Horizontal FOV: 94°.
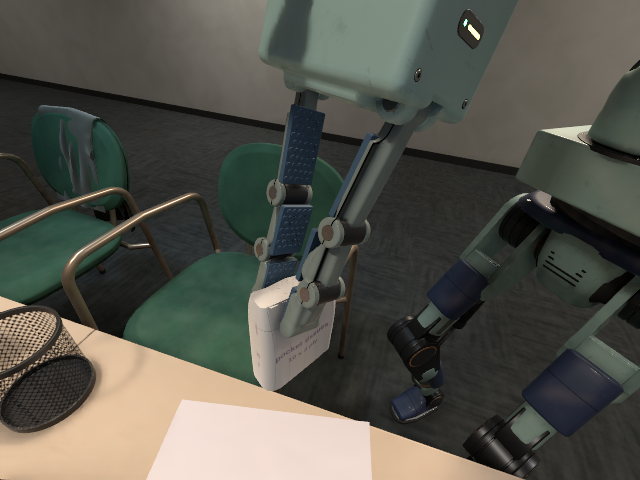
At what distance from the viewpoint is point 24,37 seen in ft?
13.478

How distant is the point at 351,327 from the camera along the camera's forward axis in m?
1.338

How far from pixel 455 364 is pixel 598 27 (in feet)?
8.958

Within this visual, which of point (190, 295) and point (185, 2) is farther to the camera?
point (185, 2)

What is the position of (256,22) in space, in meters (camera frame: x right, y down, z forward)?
(-0.632, -2.163, 2.992)

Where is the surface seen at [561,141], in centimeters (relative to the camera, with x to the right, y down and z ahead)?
(34.0, -13.9, 42.3)

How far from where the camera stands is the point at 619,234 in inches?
17.81

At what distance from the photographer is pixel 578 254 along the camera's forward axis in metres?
0.505

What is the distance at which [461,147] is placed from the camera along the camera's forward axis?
2.955m

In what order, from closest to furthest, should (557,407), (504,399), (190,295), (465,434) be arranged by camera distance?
(557,407), (190,295), (465,434), (504,399)

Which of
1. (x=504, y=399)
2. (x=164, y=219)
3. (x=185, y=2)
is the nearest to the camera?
(x=504, y=399)

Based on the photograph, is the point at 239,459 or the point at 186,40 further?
the point at 186,40

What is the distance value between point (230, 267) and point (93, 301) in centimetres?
88.9

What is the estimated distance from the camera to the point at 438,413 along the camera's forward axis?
106.4 centimetres

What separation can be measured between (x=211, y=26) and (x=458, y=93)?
3.930 metres

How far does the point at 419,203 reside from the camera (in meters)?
2.323

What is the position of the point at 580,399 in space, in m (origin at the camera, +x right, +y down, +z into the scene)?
(0.417, 0.255, 0.481)

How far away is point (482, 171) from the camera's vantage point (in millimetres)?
2948

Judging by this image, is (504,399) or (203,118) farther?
(203,118)

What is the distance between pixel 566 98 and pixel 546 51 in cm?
41.9

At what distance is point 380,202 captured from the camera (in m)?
2.292

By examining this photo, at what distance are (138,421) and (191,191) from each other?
2129 millimetres

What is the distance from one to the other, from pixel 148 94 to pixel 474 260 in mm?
4556
